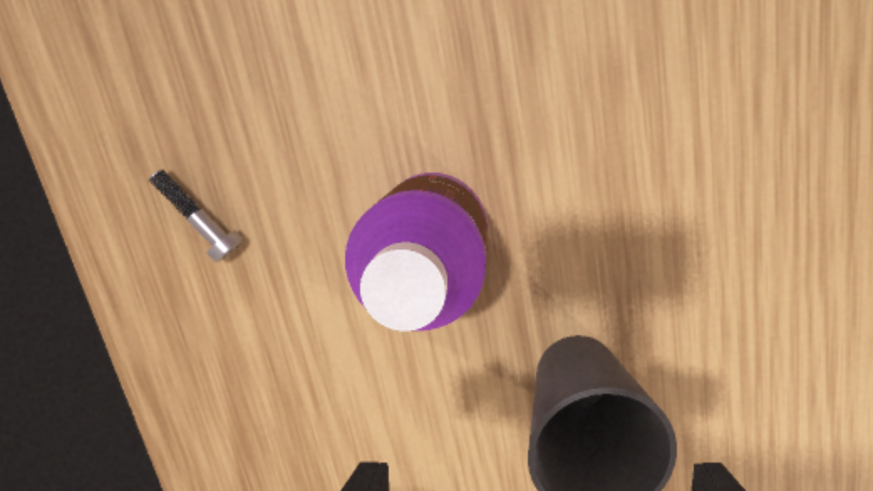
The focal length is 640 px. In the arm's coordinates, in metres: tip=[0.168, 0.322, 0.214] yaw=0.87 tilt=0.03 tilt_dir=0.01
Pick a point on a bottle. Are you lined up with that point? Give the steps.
Bottle: at (419, 253)
Where the gripper would land: (514, 271)
Offset right in the picture ≈ -0.037 m
Offset up in the picture ≈ 0.038 m
Picture right, in the arm's axes = (cos(yaw), sin(yaw)) = (cos(0.87), sin(0.87)) = (0.645, 0.764)
Picture up, in the arm's axes = (-sin(yaw), cos(yaw)) = (-0.764, 0.645)
Move = offset right × picture right + offset up × picture up = -0.037 × (0.645, 0.764) + 0.038 × (-0.764, 0.645) = (-0.053, -0.004) m
Target = tip + move = (0.168, 0.322) + (-0.053, -0.004) = (0.115, 0.318) m
Distance to move = √((-0.053)² + (-0.004)²) = 0.053 m
Lined up (within 0.02 m)? 0.053 ≥ 0.02, so no
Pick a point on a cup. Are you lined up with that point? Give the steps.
Cup: at (595, 434)
Where the gripper would land: (514, 271)
Offset right in the picture ≈ 0.047 m
Offset up in the picture ≈ -0.086 m
Picture right, in the arm's axes = (cos(yaw), sin(yaw)) = (cos(0.87), sin(0.87)) = (0.645, 0.764)
Picture up, in the arm's axes = (-sin(yaw), cos(yaw)) = (-0.764, 0.645)
Move = offset right × picture right + offset up × picture up = 0.047 × (0.645, 0.764) + (-0.086) × (-0.764, 0.645) = (0.096, -0.020) m
Target = tip + move = (0.168, 0.322) + (0.096, -0.020) = (0.264, 0.302) m
Distance to move = √(0.096² + (-0.020)²) = 0.098 m
Lined up (within 0.02 m)? 0.098 ≥ 0.02, so no
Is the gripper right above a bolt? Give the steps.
Bolt: at (196, 217)
Where the gripper would land: (514, 271)
Offset right in the picture ≈ -0.164 m
Offset up in the picture ≈ 0.029 m
Picture right, in the arm's axes = (cos(yaw), sin(yaw)) = (cos(0.87), sin(0.87)) = (0.645, 0.764)
Picture up, in the arm's axes = (-sin(yaw), cos(yaw)) = (-0.764, 0.645)
Move = offset right × picture right + offset up × picture up = -0.164 × (0.645, 0.764) + 0.029 × (-0.764, 0.645) = (-0.128, -0.107) m
Target = tip + move = (0.168, 0.322) + (-0.128, -0.107) = (0.040, 0.215) m
Distance to move = √((-0.128)² + (-0.107)²) = 0.167 m
Lined up (within 0.02 m)? 0.167 ≥ 0.02, so no
